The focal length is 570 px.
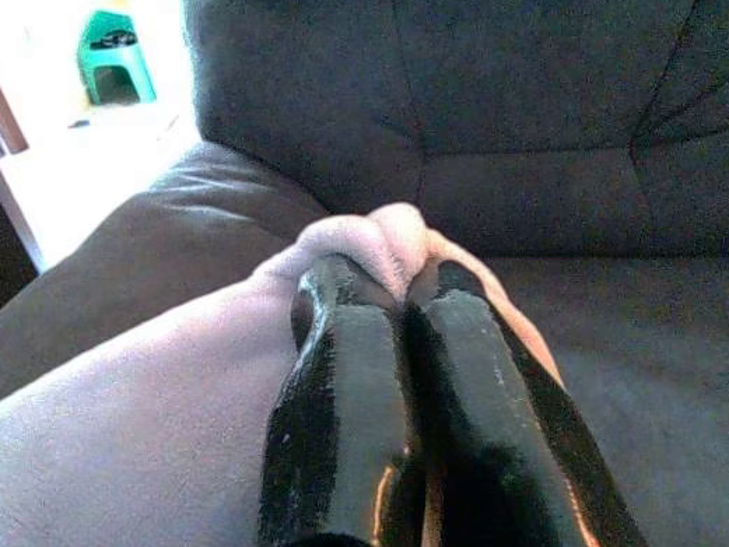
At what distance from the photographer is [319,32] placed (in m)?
0.627

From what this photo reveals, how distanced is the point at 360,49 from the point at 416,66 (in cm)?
6.4

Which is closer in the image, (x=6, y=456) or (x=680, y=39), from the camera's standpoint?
(x=6, y=456)

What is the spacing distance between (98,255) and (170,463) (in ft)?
1.575

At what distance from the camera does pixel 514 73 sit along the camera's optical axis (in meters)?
0.606

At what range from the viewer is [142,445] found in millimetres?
94

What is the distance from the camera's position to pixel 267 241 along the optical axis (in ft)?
1.884

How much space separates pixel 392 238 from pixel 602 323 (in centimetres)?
50.7

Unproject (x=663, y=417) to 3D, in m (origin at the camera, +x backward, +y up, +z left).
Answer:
(-0.453, -0.112, -0.233)

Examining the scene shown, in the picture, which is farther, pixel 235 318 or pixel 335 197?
pixel 335 197

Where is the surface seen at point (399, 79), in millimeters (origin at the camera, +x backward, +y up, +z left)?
(-623, 212, -38)

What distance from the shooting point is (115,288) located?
1.537 ft

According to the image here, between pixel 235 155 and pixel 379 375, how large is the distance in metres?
0.663

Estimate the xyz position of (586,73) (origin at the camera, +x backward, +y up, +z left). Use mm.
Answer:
(-599, 207, -229)

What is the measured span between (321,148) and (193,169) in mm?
153

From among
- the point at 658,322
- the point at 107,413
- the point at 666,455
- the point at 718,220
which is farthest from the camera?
the point at 718,220

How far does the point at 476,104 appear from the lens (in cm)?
61.8

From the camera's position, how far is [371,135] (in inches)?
25.21

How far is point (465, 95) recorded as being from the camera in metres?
0.618

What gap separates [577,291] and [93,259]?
479mm

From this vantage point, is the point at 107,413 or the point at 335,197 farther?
the point at 335,197

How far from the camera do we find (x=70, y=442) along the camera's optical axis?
9.7 centimetres

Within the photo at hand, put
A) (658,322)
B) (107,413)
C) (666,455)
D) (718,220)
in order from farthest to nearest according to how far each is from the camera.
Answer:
(718,220) → (658,322) → (666,455) → (107,413)
